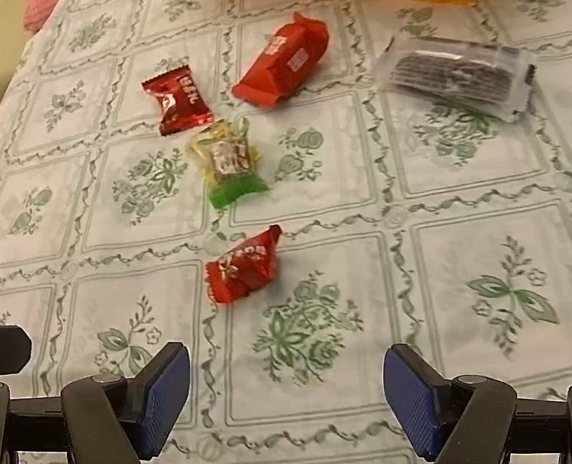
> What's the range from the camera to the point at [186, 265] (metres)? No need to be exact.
0.26m.
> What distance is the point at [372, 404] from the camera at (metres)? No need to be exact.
It's roughly 0.20m from the lens.
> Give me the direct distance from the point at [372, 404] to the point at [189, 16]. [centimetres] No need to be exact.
Just about 33cm.
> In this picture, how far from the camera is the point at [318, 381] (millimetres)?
Around 215mm.
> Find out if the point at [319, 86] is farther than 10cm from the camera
Yes
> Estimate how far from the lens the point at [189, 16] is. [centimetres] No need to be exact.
It's about 40cm away.
